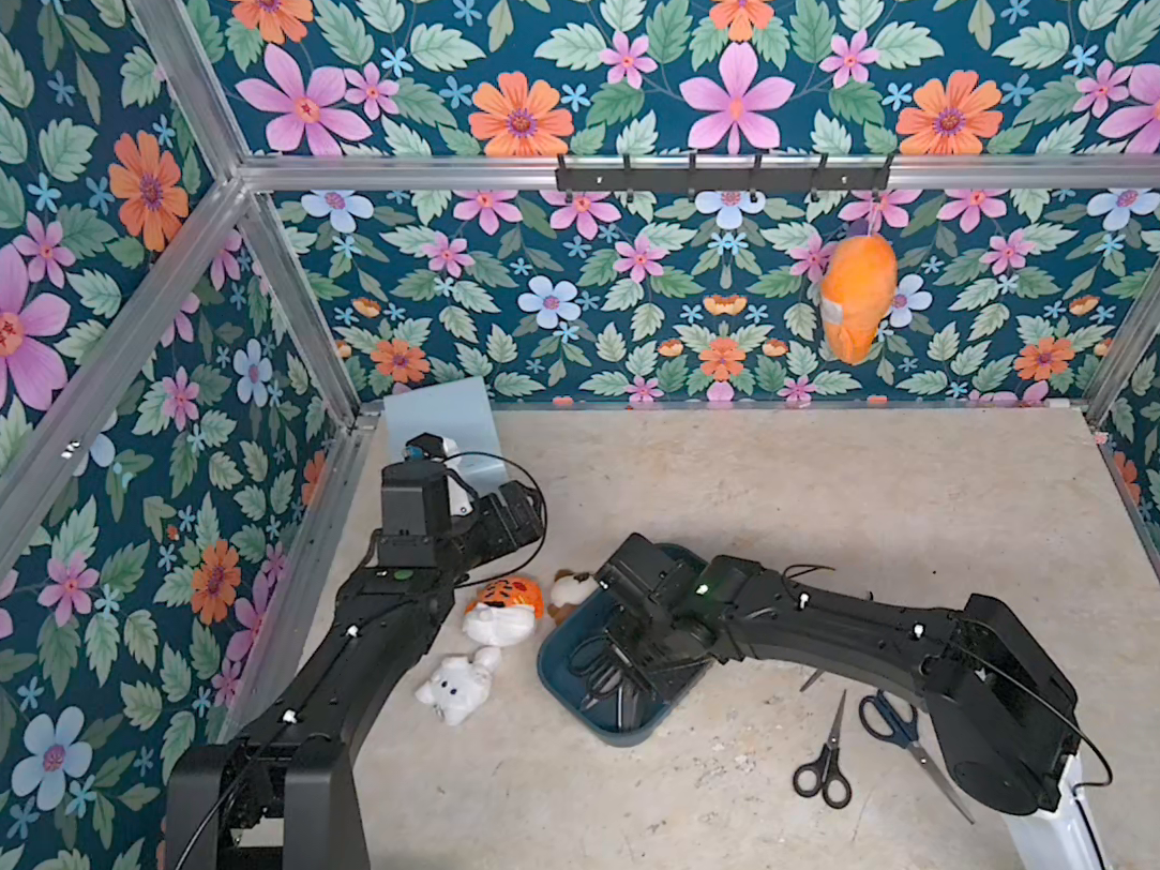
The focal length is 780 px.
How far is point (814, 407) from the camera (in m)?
1.25
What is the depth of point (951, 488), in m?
1.13
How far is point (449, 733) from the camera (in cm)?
90.6
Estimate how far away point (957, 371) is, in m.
1.22
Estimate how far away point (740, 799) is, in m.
0.86
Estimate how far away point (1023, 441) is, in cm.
119.1
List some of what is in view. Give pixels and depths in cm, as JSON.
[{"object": "teal storage box", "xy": [571, 632], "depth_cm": 91.9}, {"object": "blue handled scissors", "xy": [893, 715], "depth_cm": 90.8}, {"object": "brown white plush toy", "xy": [571, 590], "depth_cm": 98.9}, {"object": "small black scissors bottom", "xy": [826, 777], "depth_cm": 86.6}, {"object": "tiger plush toy", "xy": [507, 611], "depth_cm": 94.0}]
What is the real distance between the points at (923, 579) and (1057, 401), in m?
0.43
